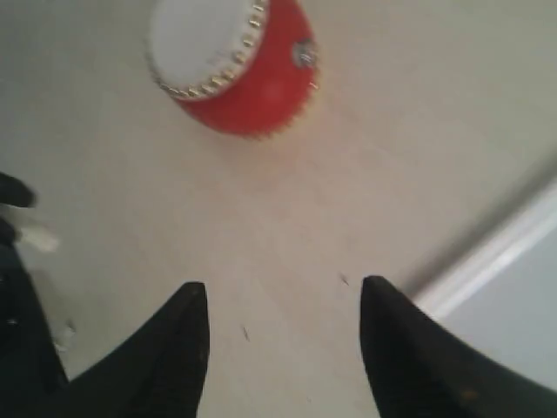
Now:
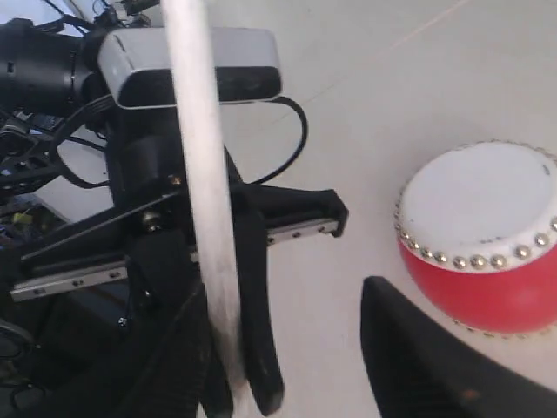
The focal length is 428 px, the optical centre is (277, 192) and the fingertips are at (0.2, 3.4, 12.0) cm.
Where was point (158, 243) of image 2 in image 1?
out of view
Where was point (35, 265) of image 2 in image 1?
out of view
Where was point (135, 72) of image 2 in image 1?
out of view
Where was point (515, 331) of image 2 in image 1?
[284, 121]
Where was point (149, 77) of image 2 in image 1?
out of view
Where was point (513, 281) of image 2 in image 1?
[260, 73]
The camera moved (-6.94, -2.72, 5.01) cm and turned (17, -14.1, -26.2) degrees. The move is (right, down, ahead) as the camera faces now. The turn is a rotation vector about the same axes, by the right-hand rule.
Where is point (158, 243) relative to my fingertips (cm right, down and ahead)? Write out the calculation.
Same point in image 1: out of view, so can't triangulate
Depth ≈ 17.3 cm
Right of the camera = (x − centre x) × depth ÷ focal length = (158 − 277) × 17.3 ÷ 428 = -4.8 cm
Down from the camera = (y − centre y) × depth ÷ focal length = (243 − 192) × 17.3 ÷ 428 = 2.1 cm
Offset = (right, down, depth) − fingertips = (-4.8, 2.1, 17.3) − (0.2, 3.4, 12.0) = (-5.0, -1.3, 5.3) cm
Between the fingers? no
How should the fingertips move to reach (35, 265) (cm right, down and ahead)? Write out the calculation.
Same point in image 1: out of view, so can't triangulate
Depth ≈ 17.5 cm
Right of the camera = (x − centre x) × depth ÷ focal length = (35 − 277) × 17.5 ÷ 428 = -9.9 cm
Down from the camera = (y − centre y) × depth ÷ focal length = (265 − 192) × 17.5 ÷ 428 = 3.0 cm
Offset = (right, down, depth) − fingertips = (-9.9, 3.0, 17.5) − (0.2, 3.4, 12.0) = (-10.1, -0.4, 5.5) cm
Between the fingers? no
